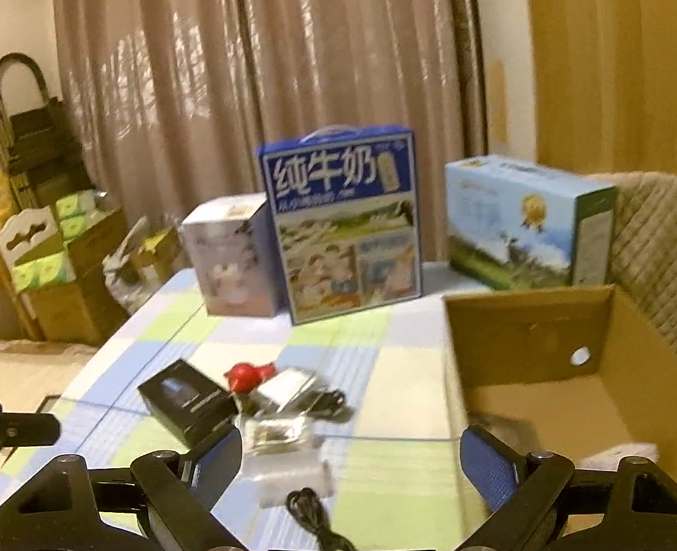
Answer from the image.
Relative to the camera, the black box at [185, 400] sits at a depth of 48.3 cm.
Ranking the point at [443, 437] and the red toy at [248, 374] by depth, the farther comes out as the red toy at [248, 374].
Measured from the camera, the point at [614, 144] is 65.2 cm away.
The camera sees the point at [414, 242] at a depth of 67.1 cm.
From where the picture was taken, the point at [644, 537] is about 4.8 cm away.
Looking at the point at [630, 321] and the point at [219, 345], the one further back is the point at [219, 345].
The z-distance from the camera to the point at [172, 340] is 69.6 cm.
